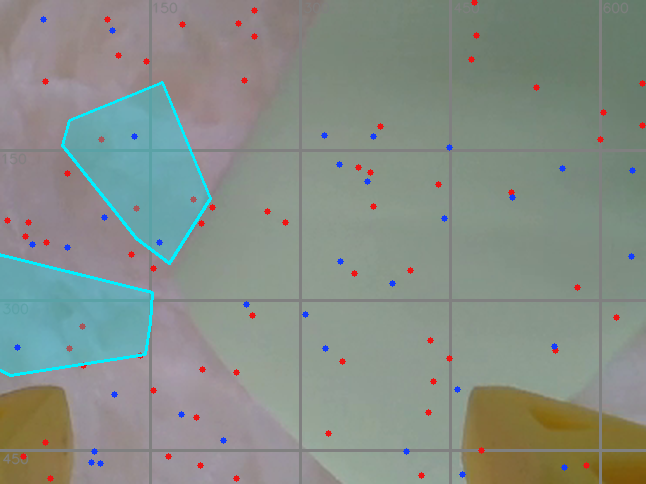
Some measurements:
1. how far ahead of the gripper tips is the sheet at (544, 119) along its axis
0.060 metres
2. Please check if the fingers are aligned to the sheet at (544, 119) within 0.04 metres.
no
